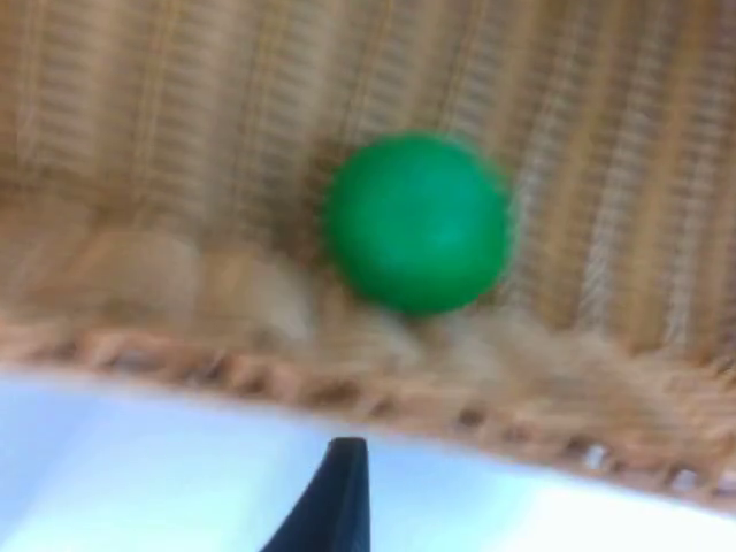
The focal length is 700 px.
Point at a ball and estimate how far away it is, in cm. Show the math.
Location: (415, 222)
Endpoints: (322, 224), (512, 224)
Apparent size = 512 - 322 = 190 px
Physical size: about 4.4 cm
Depth = focal length * physical size / apparent size = 700 * 4.4 / 190 = 16.2 cm
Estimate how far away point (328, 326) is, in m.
0.15
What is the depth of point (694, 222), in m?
0.20
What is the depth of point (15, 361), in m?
0.12
